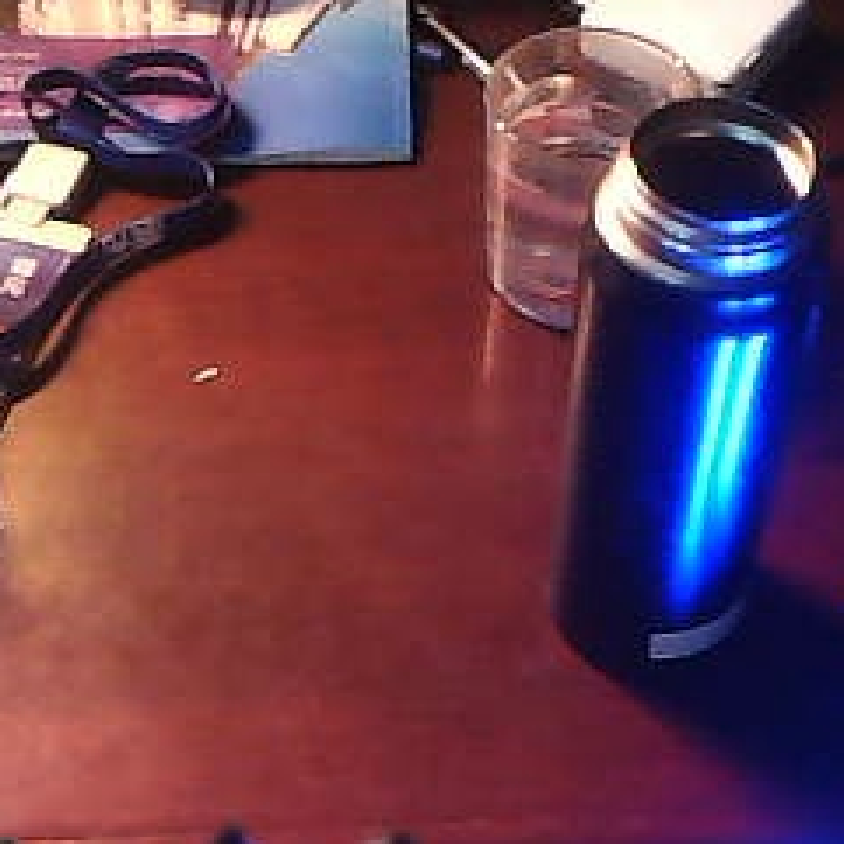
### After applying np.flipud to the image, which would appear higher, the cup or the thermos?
the thermos

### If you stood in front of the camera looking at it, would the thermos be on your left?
yes

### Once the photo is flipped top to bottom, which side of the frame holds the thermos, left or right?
right

